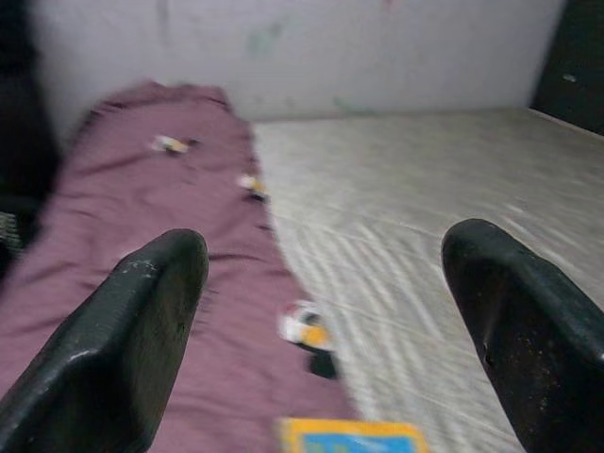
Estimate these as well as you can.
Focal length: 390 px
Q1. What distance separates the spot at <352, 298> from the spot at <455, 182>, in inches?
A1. 21.1

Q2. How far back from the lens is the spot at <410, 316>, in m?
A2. 0.606

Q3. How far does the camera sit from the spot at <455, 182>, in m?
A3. 1.002

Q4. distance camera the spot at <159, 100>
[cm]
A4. 117.9

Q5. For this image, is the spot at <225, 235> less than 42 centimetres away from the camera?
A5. nope

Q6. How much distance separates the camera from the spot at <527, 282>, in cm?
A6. 7.1

